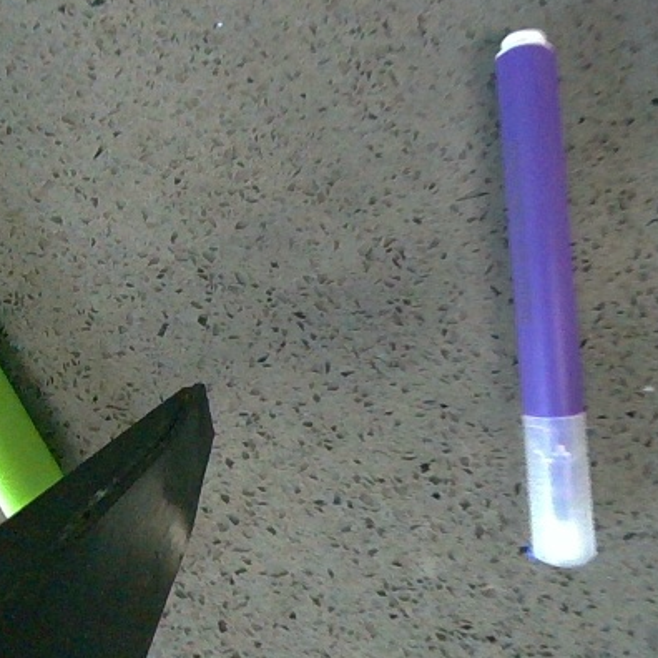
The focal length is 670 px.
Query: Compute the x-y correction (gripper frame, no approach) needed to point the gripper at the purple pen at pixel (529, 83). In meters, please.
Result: right by 0.021 meters and up by 0.028 meters
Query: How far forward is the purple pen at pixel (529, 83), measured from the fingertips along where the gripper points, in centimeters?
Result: about 8.9 centimeters
